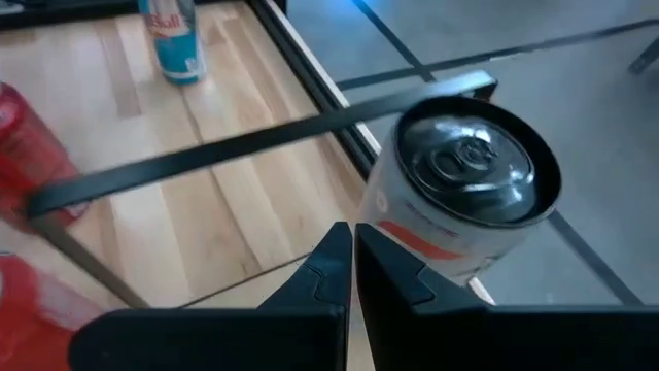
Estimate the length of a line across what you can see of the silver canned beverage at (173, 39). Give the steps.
Physical size: about 4.5 cm
Endpoints: (155, 43), (198, 35)
Apparent size = sqrt((198 - 155)^2 + (43 - 35)^2) = 44 px
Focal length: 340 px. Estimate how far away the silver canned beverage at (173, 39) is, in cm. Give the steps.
Depth = focal length * physical size / apparent size = 340 * 4.5 / 44 = 34.8 cm
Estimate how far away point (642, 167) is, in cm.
160.0
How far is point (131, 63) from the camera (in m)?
0.411
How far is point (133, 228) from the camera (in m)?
0.289
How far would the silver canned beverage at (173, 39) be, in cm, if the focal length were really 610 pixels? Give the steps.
Depth = focal length * physical size / apparent size = 610 * 4.5 / 44 = 62.4 cm
